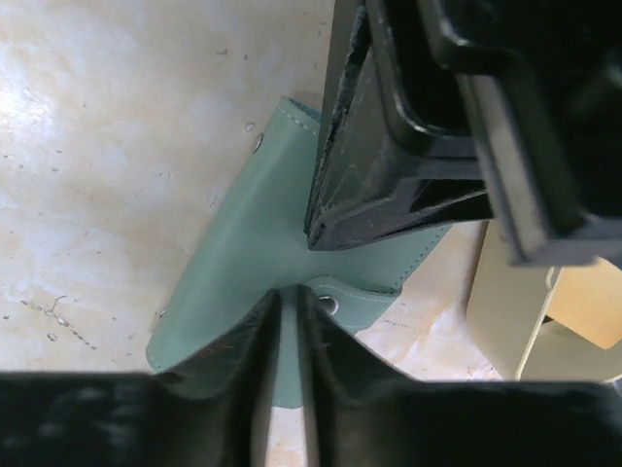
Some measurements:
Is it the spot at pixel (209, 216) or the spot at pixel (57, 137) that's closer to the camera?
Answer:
spot at pixel (57, 137)
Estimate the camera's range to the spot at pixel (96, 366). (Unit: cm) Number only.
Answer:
15.9
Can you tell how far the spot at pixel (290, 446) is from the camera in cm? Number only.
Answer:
23.2
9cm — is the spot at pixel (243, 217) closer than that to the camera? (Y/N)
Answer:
N
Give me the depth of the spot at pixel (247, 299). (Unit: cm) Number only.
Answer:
14.2
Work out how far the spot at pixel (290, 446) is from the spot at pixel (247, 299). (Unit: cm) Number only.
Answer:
13.1
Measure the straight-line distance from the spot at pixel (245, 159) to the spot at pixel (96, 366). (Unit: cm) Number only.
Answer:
10.1
